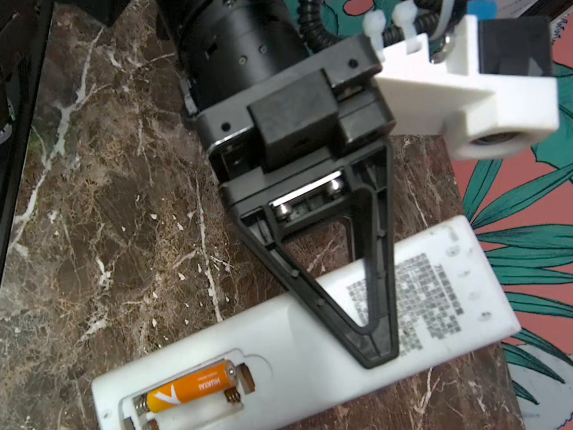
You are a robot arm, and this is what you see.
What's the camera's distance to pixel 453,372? 53.4cm.
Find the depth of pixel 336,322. 14.3cm.
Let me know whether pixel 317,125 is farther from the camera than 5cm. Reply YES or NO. YES.
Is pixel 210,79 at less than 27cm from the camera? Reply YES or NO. YES.
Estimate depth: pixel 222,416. 14.0cm.
